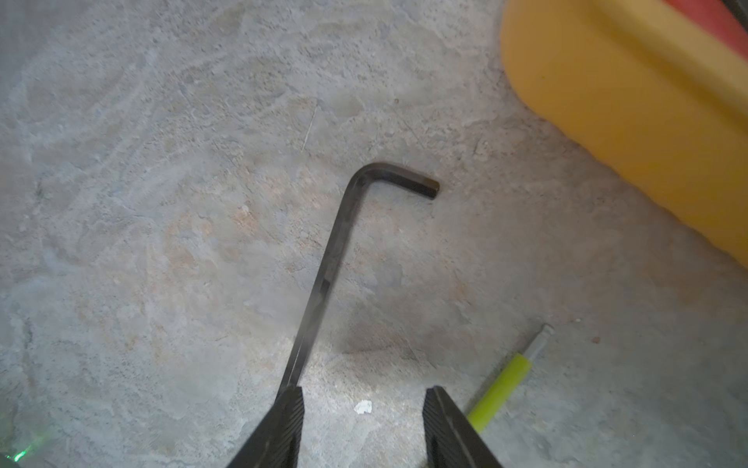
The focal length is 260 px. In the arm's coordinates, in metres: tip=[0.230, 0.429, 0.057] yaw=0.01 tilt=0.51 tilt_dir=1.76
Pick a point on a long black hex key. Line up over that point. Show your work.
Long black hex key: at (378, 171)
Going straight down, the gripper lands at: (374, 351)
Gap right in the picture ≈ 0.002 m
Gap up in the picture ≈ 0.085 m
Picture right, in the arm's axes = (cos(yaw), sin(yaw)) = (cos(0.01), sin(0.01)) = (1.000, 0.010)
Picture up, in the arm's axes = (-sin(yaw), cos(yaw)) = (-0.010, 1.000)
Move = gap right × picture right + gap up × picture up = 0.002 × (1.000, 0.010) + 0.085 × (-0.010, 1.000) = (0.001, 0.085) m
New position = tip + move = (0.230, 0.429) + (0.001, 0.085) = (0.231, 0.514) m
Distance to move = √(0.001² + 0.085²) = 0.085 m
Lined up before the move (within 0.02 m)? 0.085 ≥ 0.02, so no
